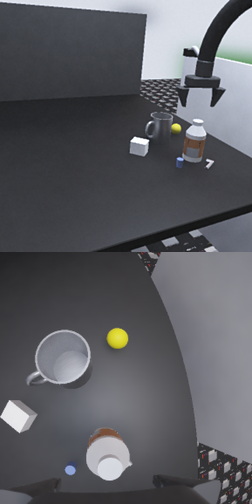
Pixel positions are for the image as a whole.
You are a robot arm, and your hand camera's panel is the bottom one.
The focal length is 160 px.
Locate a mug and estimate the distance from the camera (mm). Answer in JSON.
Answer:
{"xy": [62, 360], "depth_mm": 295}

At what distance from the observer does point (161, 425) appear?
31.6 centimetres

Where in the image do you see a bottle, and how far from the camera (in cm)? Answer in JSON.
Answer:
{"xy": [106, 450], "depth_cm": 18.8}

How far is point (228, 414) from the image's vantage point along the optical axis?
1.887ft

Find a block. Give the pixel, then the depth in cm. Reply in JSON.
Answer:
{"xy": [18, 415], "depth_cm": 23.0}

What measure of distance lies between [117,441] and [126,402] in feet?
0.362

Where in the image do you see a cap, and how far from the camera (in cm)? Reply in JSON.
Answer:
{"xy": [71, 467], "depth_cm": 24.9}

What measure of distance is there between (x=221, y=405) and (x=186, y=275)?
588mm

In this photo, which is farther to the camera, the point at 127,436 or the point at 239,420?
the point at 239,420

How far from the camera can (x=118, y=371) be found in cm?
31.5

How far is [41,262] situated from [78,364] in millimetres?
330

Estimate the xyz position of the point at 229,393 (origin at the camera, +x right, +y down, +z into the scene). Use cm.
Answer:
(42.0, 4.4, 56.3)

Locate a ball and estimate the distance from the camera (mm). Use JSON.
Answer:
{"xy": [117, 338], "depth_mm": 285}

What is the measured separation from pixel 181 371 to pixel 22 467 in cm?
40.0

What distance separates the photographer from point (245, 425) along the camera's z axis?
48.2 cm

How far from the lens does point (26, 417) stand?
233 millimetres

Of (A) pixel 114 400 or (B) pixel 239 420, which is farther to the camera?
(B) pixel 239 420

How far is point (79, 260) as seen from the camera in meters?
0.344

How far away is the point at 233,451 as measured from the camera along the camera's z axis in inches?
21.26

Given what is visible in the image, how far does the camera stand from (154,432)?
0.311m

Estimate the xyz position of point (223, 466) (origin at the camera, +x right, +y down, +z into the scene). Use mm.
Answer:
(974, 759, 1195)
